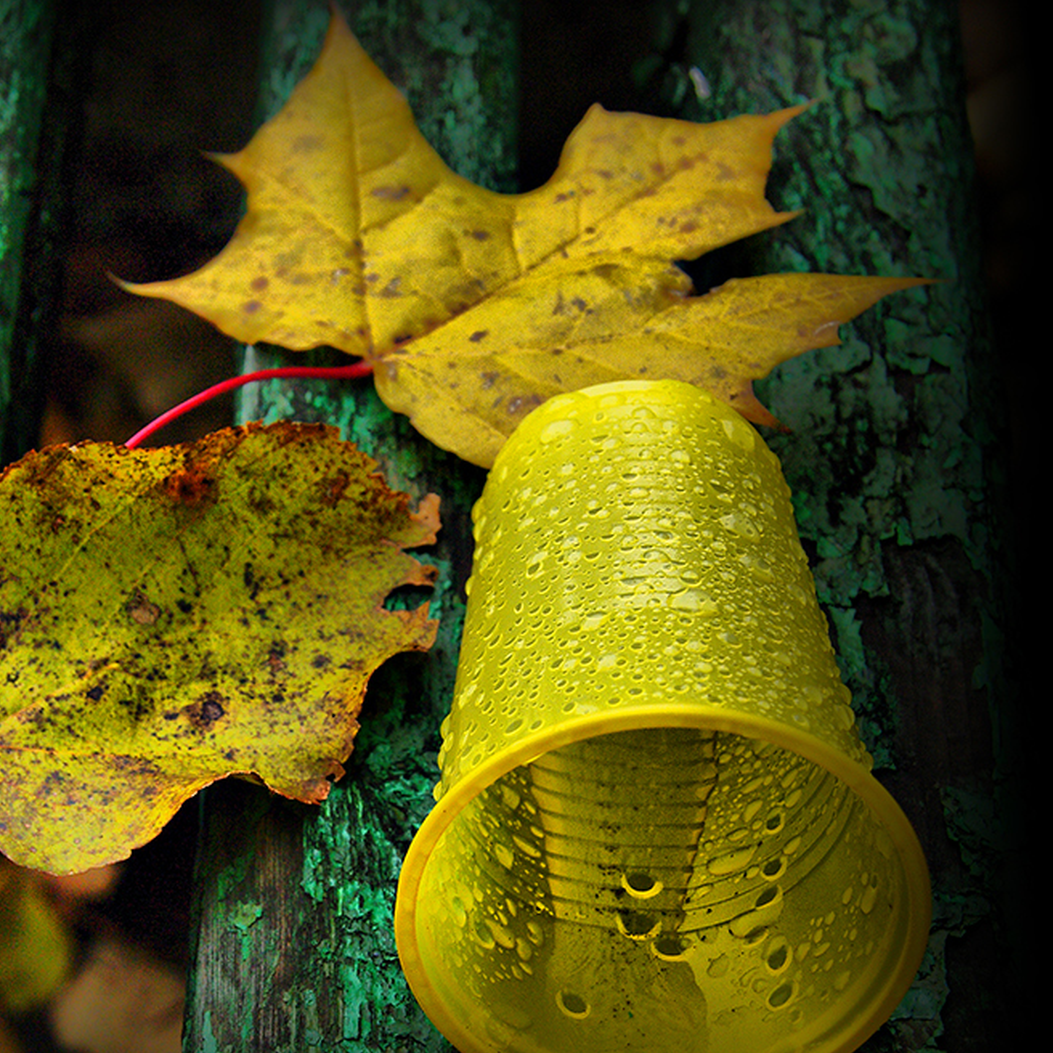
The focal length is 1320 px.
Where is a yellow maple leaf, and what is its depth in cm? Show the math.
Location: (508, 256)
Edge pixels: (129, 288), (918, 281)
Size in pixels = √((918 − 129)² + (288 − 281)²) = 789 px
True size ≈ 13.4 cm
Distance = focal length × true size / size in pixels = 1320 × 13.4 / 789 = 22.4 cm
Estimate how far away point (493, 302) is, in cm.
22.2
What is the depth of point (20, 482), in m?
0.194
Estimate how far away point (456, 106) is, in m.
0.257
